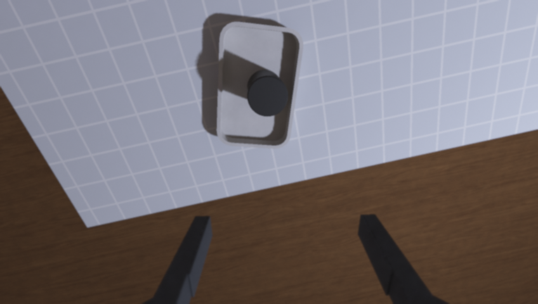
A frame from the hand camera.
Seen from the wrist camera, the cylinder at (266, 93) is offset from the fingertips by 0.009 m to the left.
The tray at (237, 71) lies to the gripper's left.
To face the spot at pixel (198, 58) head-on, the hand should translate 0.101 m to the left and 0.047 m up.
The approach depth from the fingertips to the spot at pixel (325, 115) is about 0.310 m.
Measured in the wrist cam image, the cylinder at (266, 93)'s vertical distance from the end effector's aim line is 0.011 m up.
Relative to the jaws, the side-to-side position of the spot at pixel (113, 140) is 0.237 m to the left.
